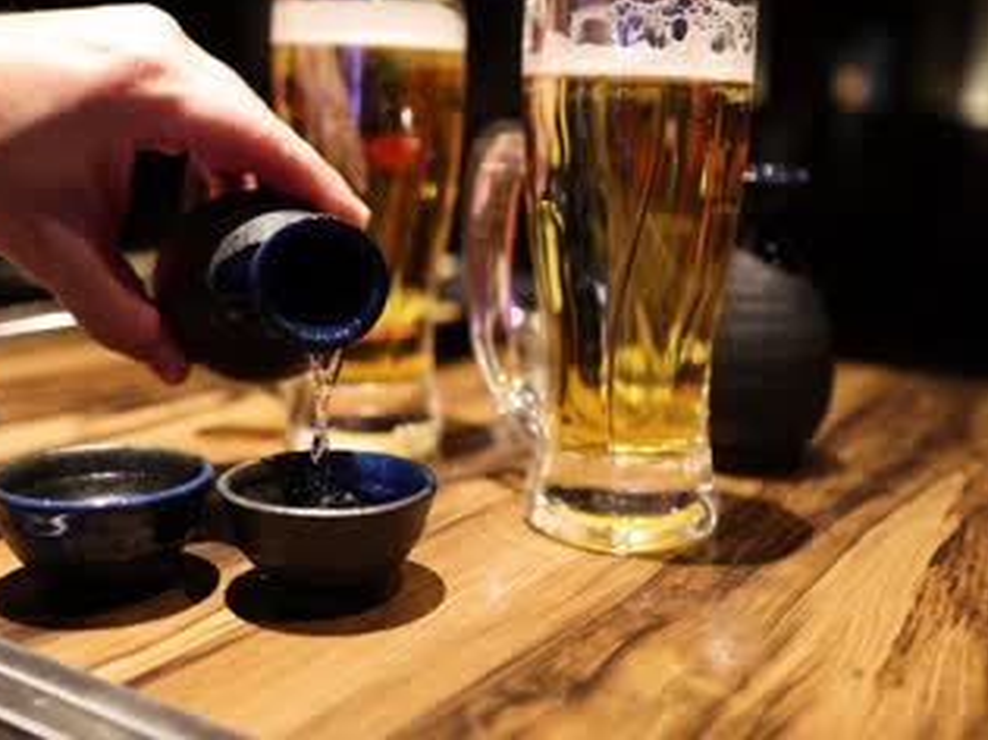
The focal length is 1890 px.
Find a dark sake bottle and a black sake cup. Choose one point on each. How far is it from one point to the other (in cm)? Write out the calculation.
Dark sake bottle: pixel (268, 286), depth ≈ 56.7 cm
Black sake cup: pixel (98, 512), depth ≈ 53.8 cm
Difference across the image ≈ 7.9 cm
Depth difference = 56.7 − 53.8 = 2.9 cm
Distance = √(difference across the image² + depth difference²) = √(7.9² + 2.9²) = 8.4 cm
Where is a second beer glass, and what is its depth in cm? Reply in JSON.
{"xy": [396, 167], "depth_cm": 71.1}
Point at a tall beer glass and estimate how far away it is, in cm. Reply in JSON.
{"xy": [619, 249], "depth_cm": 62.1}
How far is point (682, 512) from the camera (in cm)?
62.9
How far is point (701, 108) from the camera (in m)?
0.605
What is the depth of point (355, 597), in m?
0.561
